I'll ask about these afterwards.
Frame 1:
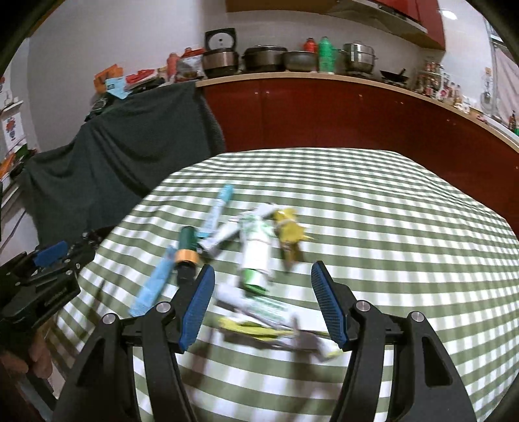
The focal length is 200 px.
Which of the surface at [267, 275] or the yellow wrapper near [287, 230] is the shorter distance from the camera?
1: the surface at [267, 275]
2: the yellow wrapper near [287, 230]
1
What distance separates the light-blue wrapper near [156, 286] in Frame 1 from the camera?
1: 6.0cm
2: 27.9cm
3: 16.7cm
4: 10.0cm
3
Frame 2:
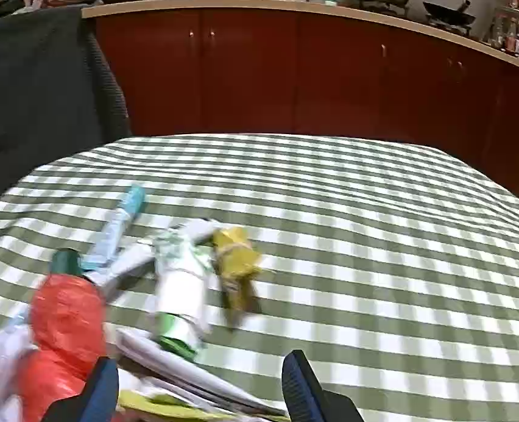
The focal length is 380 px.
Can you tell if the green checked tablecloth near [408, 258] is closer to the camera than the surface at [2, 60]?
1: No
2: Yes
2
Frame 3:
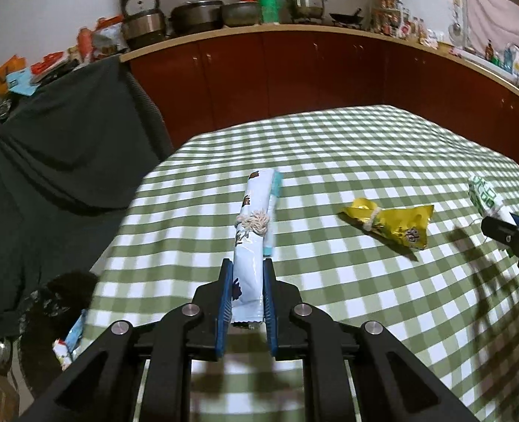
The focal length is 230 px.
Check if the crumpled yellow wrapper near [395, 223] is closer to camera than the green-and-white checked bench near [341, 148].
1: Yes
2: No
1
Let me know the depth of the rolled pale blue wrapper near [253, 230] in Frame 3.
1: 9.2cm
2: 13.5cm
2
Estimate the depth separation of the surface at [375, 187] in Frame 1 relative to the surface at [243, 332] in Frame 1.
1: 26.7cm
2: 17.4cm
2
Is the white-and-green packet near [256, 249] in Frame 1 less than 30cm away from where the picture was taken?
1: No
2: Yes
2
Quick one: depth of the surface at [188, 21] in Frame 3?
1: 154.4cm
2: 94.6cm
2
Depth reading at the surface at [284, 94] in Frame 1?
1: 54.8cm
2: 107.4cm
2
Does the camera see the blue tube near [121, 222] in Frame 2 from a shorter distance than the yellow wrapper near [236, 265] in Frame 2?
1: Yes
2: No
2
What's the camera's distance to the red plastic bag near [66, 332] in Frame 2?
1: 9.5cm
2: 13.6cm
2
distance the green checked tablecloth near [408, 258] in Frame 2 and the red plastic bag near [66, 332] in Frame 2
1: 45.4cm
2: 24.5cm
2
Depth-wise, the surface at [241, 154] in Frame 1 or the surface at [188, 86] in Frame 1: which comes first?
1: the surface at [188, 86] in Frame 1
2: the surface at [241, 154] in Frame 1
2
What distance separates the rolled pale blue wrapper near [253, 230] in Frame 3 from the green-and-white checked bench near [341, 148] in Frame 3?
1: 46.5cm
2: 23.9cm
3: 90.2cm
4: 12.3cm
2
